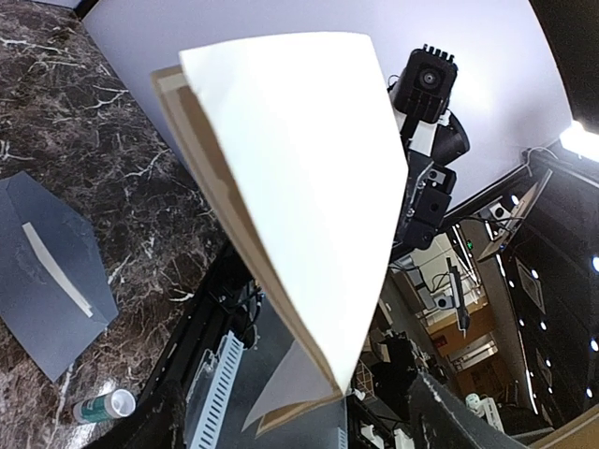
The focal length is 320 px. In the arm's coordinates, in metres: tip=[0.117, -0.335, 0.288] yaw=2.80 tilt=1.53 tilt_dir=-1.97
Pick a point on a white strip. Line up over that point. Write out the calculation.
White strip: pixel (44, 257)
Going straight down, the gripper lands at: (299, 396)
Error right in the image ≈ -0.103 m
Error up in the image ≈ 0.177 m
Image right, in the arm's axes = (cos(yaw), sin(yaw)) = (cos(2.80), sin(2.80)) = (-0.942, 0.335)
Image up, in the arm's axes = (-sin(yaw), cos(yaw)) = (-0.335, -0.942)
Move = error right × image right + error up × image up = -0.103 × (-0.942, 0.335) + 0.177 × (-0.335, -0.942) = (0.038, -0.201) m
New position = tip + move = (0.117, -0.335) + (0.038, -0.201) = (0.155, -0.536) m
Distance to move = √(0.038² + (-0.201)²) = 0.205 m
Lined up to begin with (within 0.02 m)? 0.205 ≥ 0.02, so no
